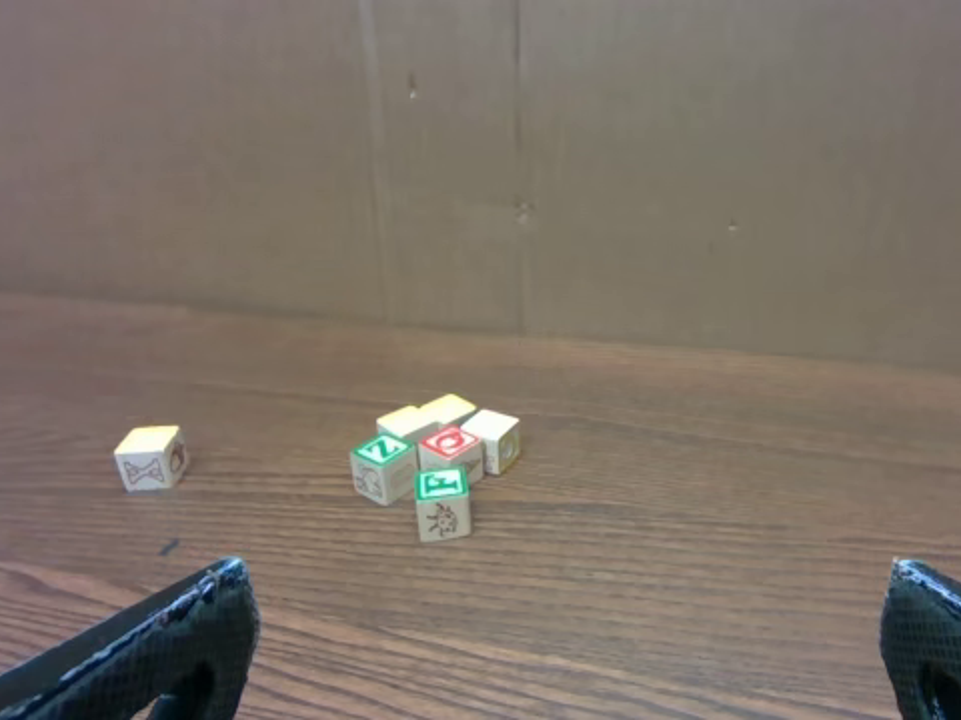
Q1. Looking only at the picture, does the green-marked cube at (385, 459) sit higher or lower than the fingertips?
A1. Higher

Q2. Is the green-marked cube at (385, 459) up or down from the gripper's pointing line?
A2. Down

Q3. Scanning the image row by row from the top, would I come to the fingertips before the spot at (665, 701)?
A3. Yep

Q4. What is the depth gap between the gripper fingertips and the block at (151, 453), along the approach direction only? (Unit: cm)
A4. About 27.6 cm

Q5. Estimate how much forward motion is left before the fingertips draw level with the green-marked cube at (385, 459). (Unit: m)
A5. About 0.268 m

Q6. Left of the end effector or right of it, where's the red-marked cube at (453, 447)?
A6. Left

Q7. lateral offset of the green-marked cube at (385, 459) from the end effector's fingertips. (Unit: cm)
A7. 11.3 cm to the left

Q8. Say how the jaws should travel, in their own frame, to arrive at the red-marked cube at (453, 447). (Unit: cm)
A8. 7.3 cm to the left, 15.5 cm down and 28.4 cm forward

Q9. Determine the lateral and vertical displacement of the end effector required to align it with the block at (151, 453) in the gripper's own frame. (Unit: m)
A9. 0.266 m to the left and 0.156 m down

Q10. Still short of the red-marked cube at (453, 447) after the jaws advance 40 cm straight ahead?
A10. Nope

